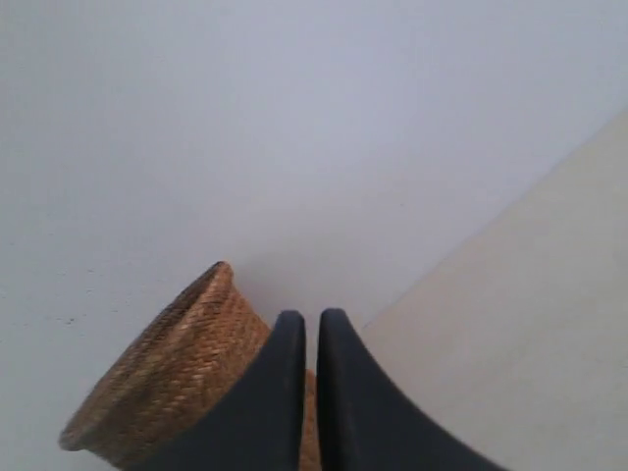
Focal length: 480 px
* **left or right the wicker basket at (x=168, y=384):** left
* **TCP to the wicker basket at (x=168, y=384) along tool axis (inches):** 10.1
